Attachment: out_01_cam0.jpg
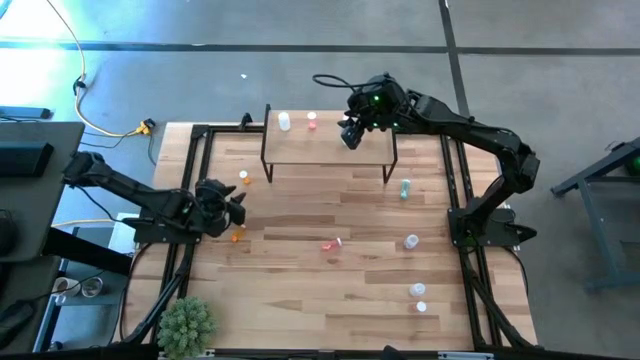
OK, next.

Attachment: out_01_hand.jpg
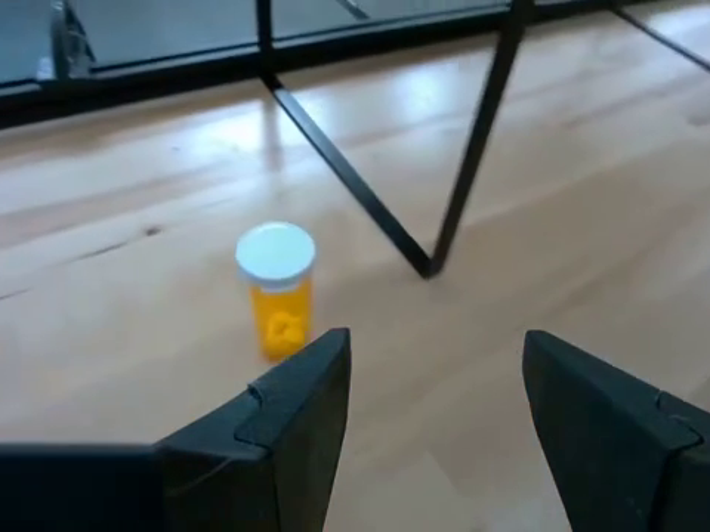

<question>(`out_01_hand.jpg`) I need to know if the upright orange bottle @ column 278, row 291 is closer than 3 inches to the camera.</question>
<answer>No.</answer>
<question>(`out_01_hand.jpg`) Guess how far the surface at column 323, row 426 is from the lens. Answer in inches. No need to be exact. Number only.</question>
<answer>3</answer>
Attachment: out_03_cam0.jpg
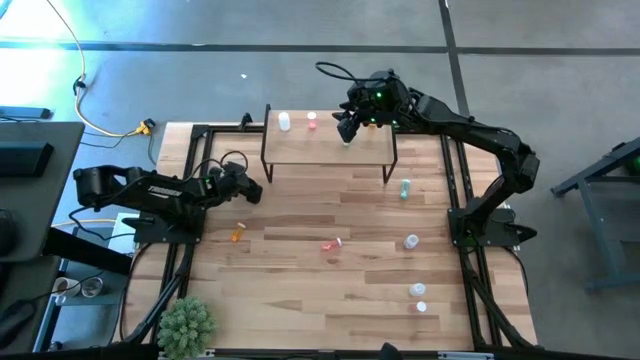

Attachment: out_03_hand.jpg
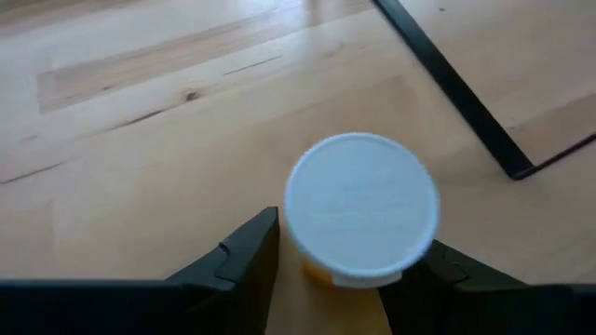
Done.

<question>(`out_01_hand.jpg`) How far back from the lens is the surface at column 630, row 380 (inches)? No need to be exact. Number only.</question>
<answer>3</answer>
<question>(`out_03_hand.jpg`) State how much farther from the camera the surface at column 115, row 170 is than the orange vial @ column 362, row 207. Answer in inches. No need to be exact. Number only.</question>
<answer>3</answer>
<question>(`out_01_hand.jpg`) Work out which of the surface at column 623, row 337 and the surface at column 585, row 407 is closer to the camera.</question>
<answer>surface at column 585, row 407</answer>
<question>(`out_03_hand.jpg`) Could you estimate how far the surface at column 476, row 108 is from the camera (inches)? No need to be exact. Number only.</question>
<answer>5</answer>
